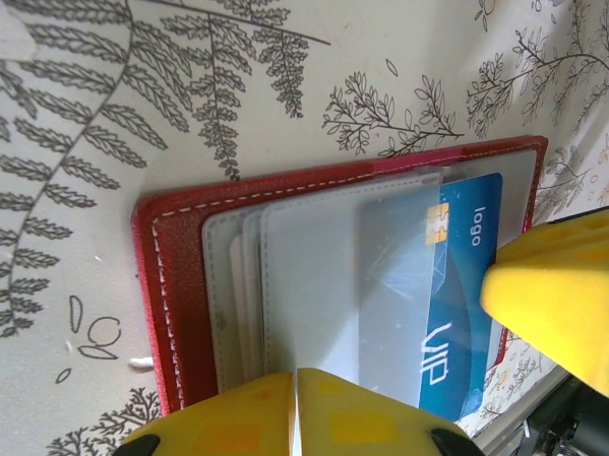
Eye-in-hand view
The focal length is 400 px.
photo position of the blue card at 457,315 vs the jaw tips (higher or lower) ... Higher
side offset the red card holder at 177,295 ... Left: 2.2 centimetres
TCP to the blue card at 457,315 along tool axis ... 3.4 centimetres
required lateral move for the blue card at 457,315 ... Right
